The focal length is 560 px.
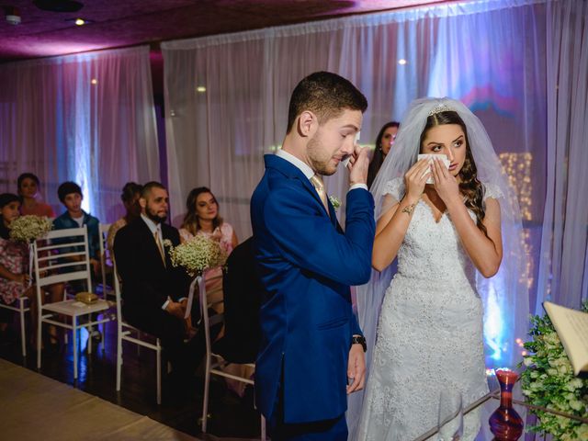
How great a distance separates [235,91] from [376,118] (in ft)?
5.87

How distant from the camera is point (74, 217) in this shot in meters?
6.07

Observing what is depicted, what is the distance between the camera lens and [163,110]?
7.23 m

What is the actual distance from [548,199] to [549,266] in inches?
19.5

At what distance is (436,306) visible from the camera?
2396 mm

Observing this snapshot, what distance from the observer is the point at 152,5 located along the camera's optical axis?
188 inches

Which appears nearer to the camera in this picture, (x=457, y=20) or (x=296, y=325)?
(x=296, y=325)

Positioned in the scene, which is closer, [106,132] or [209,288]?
[209,288]

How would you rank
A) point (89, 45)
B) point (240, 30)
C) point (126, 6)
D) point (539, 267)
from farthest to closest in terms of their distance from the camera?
point (89, 45) → point (240, 30) → point (126, 6) → point (539, 267)

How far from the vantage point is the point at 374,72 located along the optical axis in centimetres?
503

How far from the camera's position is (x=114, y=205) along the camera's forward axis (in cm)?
760

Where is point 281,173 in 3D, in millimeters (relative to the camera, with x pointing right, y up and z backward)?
(-36, 136, -1602)

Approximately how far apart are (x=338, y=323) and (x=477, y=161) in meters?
1.30

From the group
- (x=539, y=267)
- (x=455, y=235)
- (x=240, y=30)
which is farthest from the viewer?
(x=240, y=30)

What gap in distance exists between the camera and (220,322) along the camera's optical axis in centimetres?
396

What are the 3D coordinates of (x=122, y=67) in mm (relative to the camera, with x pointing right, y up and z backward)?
(-2208, 1971, -7199)

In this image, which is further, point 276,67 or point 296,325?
point 276,67

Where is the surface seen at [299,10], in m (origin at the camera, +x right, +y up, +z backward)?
(0.05, 1.85, -4.93)

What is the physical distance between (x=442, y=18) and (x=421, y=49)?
286 millimetres

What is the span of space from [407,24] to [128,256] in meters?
3.03

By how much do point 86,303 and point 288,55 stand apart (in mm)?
3012

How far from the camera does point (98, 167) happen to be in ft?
25.4

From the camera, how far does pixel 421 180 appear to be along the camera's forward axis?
2.24 metres
